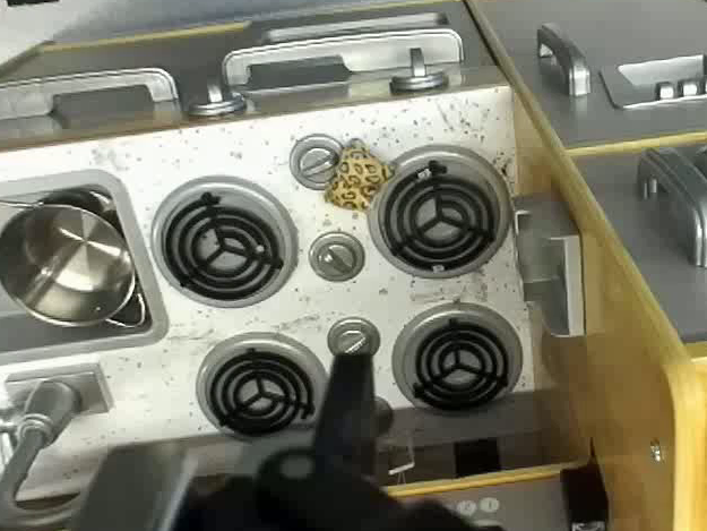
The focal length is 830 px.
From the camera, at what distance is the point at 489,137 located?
0.72 m

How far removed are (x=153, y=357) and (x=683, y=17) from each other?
656mm

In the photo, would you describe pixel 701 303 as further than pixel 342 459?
Yes

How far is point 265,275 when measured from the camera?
0.80m

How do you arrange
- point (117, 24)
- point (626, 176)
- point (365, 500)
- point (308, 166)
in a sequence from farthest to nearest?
point (117, 24), point (308, 166), point (626, 176), point (365, 500)

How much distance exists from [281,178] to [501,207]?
20.0 cm

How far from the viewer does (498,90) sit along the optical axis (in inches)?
27.85

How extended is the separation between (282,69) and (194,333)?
0.906ft

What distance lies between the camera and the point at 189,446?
2.978 ft

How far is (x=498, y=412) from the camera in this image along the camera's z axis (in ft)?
2.76

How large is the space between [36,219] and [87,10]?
546 millimetres

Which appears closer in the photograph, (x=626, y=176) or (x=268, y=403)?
(x=626, y=176)

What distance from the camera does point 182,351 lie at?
85.4 cm

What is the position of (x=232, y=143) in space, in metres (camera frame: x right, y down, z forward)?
(-0.104, -0.107, 0.752)

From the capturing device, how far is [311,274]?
2.618 feet

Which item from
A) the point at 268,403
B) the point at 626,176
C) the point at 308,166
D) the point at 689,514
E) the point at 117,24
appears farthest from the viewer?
the point at 117,24

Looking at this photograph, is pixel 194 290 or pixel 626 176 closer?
pixel 626 176

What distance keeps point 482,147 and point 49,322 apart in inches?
18.58

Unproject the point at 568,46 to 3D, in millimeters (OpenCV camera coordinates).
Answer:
(183, -186, 694)

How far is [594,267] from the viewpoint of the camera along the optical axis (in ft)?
1.48

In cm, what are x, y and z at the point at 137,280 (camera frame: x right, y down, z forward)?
(-20.6, 1.5, 83.6)

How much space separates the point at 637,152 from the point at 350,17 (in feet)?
1.82

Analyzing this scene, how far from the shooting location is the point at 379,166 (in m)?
0.74
